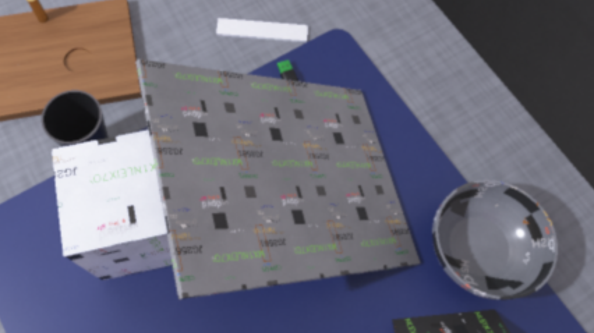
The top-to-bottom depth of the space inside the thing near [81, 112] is 6.6cm.
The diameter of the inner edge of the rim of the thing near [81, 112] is 4.6cm.
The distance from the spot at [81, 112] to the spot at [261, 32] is 19.9cm.
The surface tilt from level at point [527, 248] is 44°.
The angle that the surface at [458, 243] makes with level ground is 0°.
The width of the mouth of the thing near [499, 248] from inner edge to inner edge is 9.6cm.
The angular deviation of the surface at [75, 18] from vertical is 90°.
